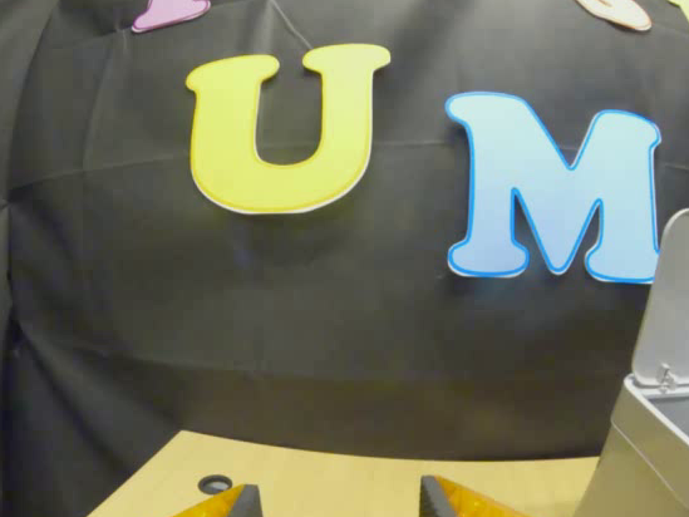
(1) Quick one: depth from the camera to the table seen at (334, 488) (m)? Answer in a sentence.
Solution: The camera is separated from the table seen at (334, 488) by 0.531 metres.
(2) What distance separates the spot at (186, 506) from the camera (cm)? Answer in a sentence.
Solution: In camera coordinates, the spot at (186, 506) has a depth of 45.6 centimetres.
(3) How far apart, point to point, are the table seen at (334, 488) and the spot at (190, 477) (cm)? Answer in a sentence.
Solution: The estimated distance from the spot at (190, 477) to the table seen at (334, 488) is 24.3 centimetres.
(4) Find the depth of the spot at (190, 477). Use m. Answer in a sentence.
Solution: In camera coordinates, the spot at (190, 477) has a depth of 0.532 metres.
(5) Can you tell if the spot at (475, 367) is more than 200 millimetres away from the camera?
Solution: Yes
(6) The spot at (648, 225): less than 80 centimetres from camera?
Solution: Yes
